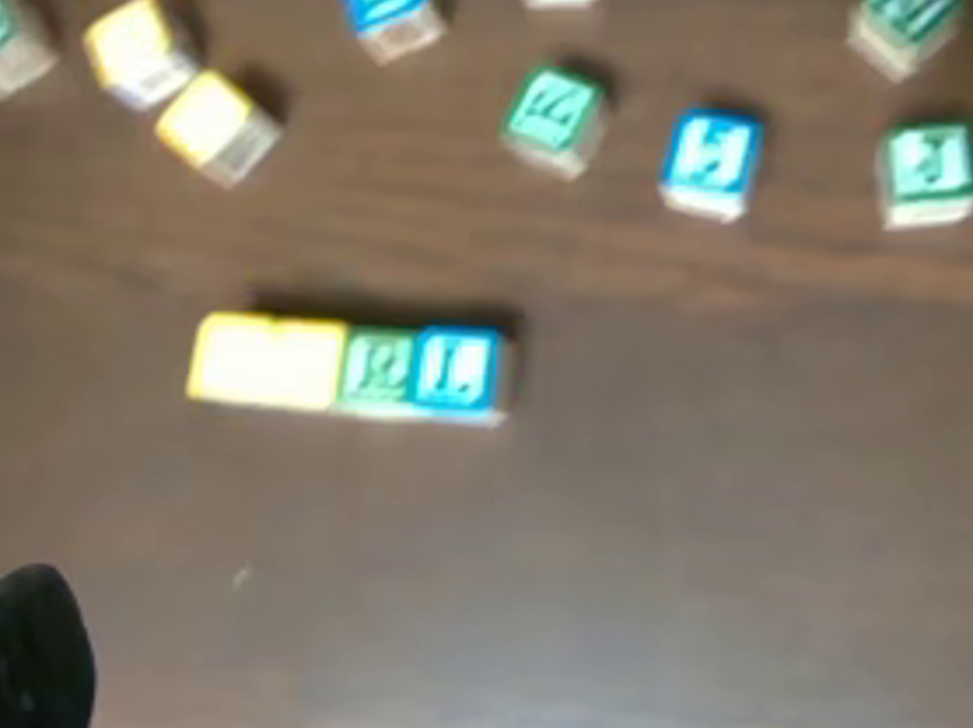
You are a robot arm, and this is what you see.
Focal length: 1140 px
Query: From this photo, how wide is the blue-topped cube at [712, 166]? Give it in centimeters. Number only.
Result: 3.3
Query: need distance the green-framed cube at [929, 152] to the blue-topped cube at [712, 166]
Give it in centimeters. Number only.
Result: 8.1
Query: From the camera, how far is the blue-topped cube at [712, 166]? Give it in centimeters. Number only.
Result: 43.3
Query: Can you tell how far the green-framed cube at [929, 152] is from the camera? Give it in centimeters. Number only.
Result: 42.1
